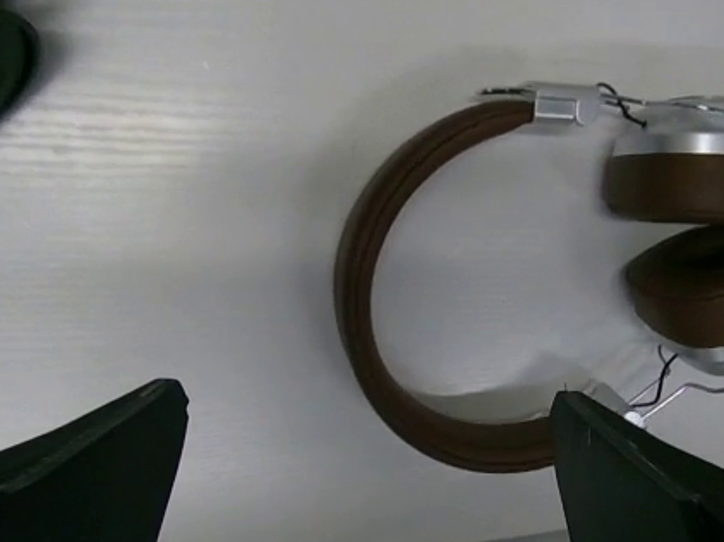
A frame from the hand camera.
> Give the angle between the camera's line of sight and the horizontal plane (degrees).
75
